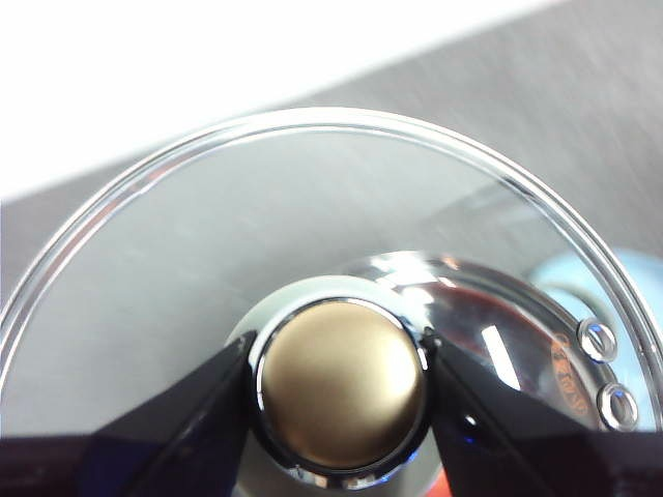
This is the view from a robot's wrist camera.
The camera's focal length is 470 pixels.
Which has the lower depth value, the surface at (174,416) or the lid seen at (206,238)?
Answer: That would be the surface at (174,416).
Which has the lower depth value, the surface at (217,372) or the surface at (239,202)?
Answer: That would be the surface at (217,372).
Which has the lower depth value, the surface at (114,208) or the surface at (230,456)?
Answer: That would be the surface at (230,456).
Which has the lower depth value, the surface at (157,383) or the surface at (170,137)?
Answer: That would be the surface at (157,383).
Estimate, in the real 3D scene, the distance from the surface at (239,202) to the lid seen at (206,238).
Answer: I'd say 2.8 inches.
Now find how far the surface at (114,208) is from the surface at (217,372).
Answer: Roughly 3.6 inches in a straight line.
